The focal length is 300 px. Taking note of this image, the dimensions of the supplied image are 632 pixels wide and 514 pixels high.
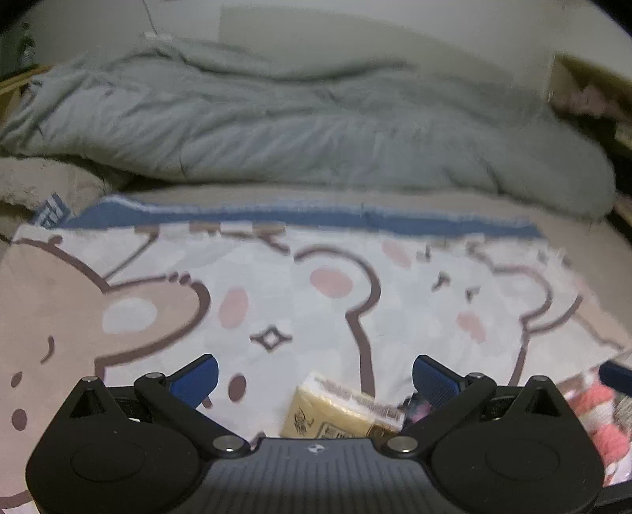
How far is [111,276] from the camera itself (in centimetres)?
28.7

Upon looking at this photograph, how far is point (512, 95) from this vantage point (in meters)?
0.687

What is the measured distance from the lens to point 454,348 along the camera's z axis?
0.276 metres

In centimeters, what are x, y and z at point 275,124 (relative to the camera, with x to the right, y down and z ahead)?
(-7.4, -29.9, 47.5)

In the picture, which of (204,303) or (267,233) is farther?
(267,233)

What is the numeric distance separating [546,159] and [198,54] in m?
1.033

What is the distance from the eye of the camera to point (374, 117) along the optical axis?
56.0 cm

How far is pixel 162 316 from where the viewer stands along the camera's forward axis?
26.3cm

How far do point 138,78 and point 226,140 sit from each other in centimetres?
30.6

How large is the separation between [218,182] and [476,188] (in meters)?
0.560

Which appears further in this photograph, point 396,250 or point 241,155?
point 241,155

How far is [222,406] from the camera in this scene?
8.27 inches

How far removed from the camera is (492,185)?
23.01 inches

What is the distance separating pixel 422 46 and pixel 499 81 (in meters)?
0.297

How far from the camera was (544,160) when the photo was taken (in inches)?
24.82

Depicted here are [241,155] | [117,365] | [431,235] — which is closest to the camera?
[117,365]

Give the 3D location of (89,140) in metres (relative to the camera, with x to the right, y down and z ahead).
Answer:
(-0.378, -0.247, 0.335)

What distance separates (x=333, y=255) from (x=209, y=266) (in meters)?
0.142

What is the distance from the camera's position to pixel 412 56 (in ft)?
2.464

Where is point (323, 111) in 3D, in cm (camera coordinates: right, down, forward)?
(1.7, -37.5, 54.5)

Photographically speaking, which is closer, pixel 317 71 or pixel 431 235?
pixel 431 235

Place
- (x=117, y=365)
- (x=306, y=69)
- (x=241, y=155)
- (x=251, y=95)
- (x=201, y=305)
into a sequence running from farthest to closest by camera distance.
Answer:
(x=306, y=69)
(x=251, y=95)
(x=241, y=155)
(x=201, y=305)
(x=117, y=365)

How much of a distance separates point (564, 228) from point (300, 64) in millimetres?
846
